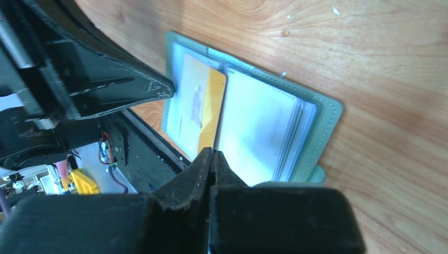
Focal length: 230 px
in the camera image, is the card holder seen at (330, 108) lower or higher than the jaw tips Higher
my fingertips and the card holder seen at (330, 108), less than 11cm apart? Yes
